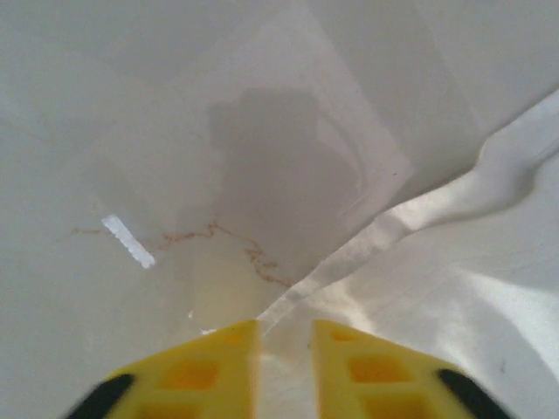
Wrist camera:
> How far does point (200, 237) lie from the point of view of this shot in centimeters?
roughly 9.8 cm
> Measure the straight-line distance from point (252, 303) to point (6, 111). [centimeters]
roughly 8.4 cm
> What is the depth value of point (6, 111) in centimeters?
roughly 8.9 cm
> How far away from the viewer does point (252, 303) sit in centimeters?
roughly 10.3 cm
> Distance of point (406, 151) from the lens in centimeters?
roughly 9.6 cm
